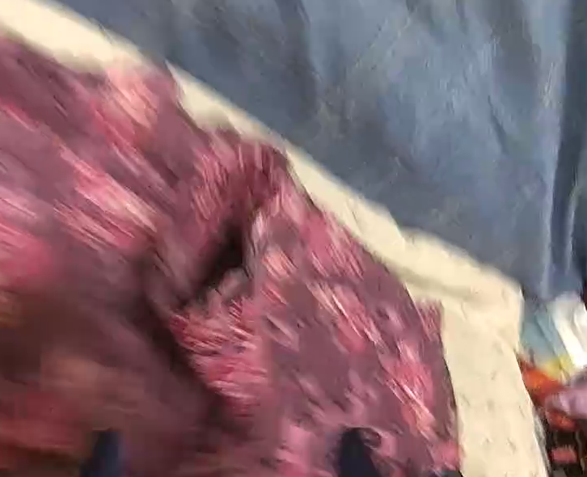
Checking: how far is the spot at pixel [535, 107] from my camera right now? Approximately 44 cm
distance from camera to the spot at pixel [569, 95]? Approximately 45 cm
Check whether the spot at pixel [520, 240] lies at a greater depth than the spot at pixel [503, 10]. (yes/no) Yes
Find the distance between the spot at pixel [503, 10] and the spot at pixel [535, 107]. Approximately 11 cm
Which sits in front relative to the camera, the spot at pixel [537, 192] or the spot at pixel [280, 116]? The spot at pixel [280, 116]
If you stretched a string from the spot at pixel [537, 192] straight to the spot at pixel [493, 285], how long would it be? Approximately 12 cm
